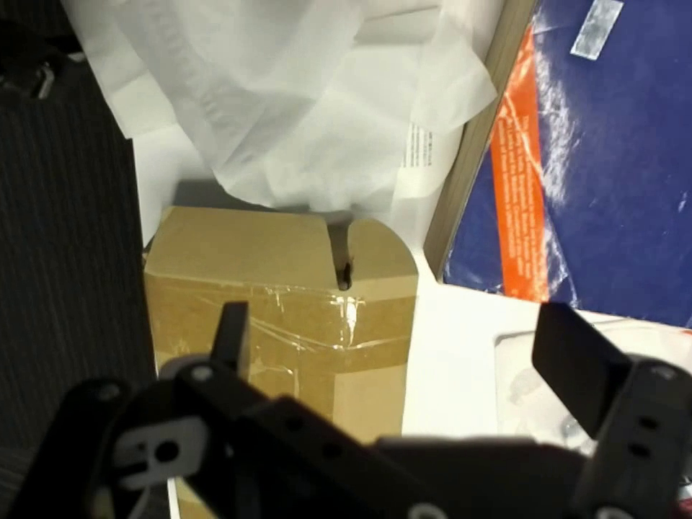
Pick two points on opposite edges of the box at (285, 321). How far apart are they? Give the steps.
Real span: about 15.6 cm
Endpoints: (147, 306), (410, 335)
Span in pixels = sqrt((410 - 147)^2 + (335 - 306)^2) = 265 px
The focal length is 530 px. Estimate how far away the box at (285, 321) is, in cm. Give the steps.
Distance = focal length * real span / span in pixels = 530 * 15.6 / 265 = 31.2 cm
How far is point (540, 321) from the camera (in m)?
0.157
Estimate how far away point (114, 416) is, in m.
0.100
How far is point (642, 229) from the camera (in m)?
0.289
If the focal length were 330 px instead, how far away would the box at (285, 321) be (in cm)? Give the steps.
Distance = focal length * real span / span in pixels = 330 * 15.6 / 265 = 19.4 cm
